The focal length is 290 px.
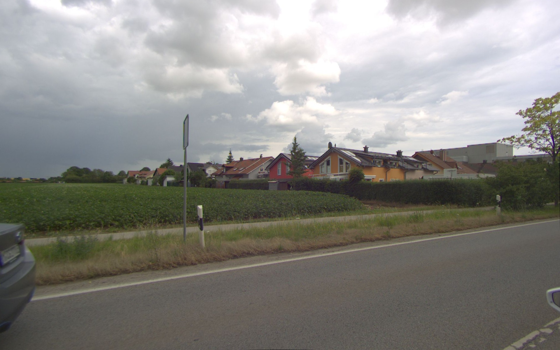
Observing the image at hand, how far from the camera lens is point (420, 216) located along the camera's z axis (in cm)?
1066

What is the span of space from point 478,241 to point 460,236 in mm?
822

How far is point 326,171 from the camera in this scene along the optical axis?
3551 centimetres

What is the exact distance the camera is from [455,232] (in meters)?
8.55

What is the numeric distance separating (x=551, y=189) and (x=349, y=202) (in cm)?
1316

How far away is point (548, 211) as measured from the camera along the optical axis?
44.5ft

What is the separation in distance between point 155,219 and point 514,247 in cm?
1220

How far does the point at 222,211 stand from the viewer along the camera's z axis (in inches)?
538

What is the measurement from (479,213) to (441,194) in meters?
11.0

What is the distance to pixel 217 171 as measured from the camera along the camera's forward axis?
228ft

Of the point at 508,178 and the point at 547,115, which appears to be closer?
the point at 508,178

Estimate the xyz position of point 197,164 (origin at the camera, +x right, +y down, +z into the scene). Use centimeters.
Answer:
(-1981, -280, 6704)

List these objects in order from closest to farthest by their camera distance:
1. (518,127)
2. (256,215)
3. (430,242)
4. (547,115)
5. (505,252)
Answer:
(505,252)
(430,242)
(256,215)
(547,115)
(518,127)

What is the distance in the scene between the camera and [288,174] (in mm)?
47440

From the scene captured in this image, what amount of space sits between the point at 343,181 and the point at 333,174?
544 centimetres

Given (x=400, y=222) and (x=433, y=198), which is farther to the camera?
(x=433, y=198)

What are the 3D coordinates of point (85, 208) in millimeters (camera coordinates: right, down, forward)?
(-8204, 1247, 11999)

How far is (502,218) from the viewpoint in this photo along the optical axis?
37.1 ft

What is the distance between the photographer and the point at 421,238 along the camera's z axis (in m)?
7.55

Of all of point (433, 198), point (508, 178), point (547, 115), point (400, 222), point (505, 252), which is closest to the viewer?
point (505, 252)

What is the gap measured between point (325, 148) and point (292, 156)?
505cm

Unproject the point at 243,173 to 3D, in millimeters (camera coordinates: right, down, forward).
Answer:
(-8260, -674, 61023)

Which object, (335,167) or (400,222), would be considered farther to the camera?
(335,167)
